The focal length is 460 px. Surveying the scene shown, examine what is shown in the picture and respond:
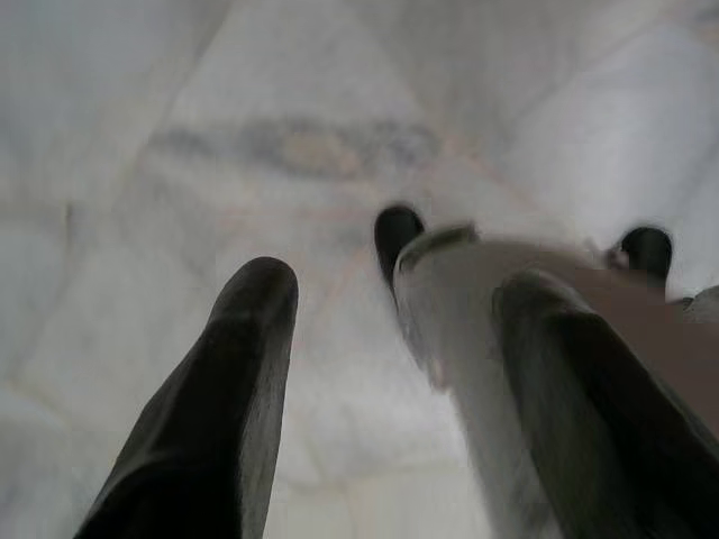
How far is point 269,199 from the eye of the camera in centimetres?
62.6

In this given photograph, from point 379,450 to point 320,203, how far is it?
0.369 m

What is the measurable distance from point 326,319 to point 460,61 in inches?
15.29

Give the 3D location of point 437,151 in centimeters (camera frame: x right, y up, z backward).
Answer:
(10.2, 15.6, -60.5)

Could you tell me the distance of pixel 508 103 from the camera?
592 millimetres

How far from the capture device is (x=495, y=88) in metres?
0.590

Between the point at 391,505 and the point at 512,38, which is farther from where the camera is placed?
the point at 391,505

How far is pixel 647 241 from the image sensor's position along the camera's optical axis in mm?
604

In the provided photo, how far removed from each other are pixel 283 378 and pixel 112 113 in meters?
0.663

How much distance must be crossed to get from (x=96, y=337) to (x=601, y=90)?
782 mm

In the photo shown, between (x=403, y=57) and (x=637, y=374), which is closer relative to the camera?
(x=637, y=374)

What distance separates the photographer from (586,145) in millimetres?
595

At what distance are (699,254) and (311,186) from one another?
535mm

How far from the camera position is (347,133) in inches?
23.96

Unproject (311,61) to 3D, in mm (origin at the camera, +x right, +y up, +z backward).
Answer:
(-64, 273, -598)

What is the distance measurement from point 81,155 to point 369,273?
1.423 ft

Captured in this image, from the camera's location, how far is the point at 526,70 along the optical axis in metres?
0.585

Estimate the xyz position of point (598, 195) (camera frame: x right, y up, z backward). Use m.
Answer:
(0.317, 0.096, -0.603)

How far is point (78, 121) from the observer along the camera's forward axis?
0.627 m

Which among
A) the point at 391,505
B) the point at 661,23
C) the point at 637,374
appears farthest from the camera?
the point at 391,505

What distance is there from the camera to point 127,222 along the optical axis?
0.642 meters

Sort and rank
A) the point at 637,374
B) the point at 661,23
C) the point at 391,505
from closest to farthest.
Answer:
the point at 637,374 → the point at 661,23 → the point at 391,505
